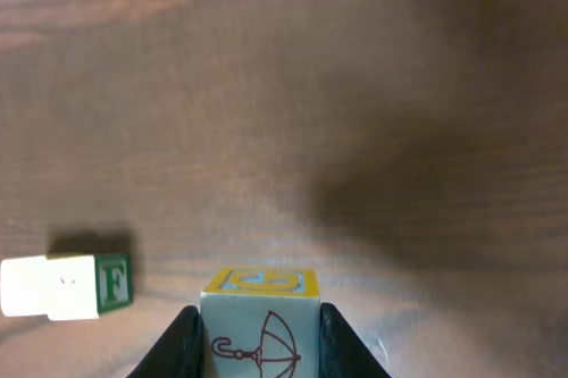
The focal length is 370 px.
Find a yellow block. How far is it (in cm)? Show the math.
Location: (258, 282)
Endpoints: (213, 280), (316, 283)
Size in the image = √((316 - 213)² + (283 - 280)²) = 103 px
Real size ≈ 2.7 cm
Distance = focal length · real size / size in the image = 370 · 2.7 / 103 = 9.7 cm
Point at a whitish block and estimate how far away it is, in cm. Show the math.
Location: (66, 288)
Endpoints: (0, 287), (131, 287)
Size in the image = 131 - 0 = 131 px
Real size ≈ 6.9 cm
Distance = focal length · real size / size in the image = 370 · 6.9 / 131 = 19.5 cm
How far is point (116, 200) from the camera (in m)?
0.219
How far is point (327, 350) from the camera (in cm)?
8.2
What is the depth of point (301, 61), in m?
0.196
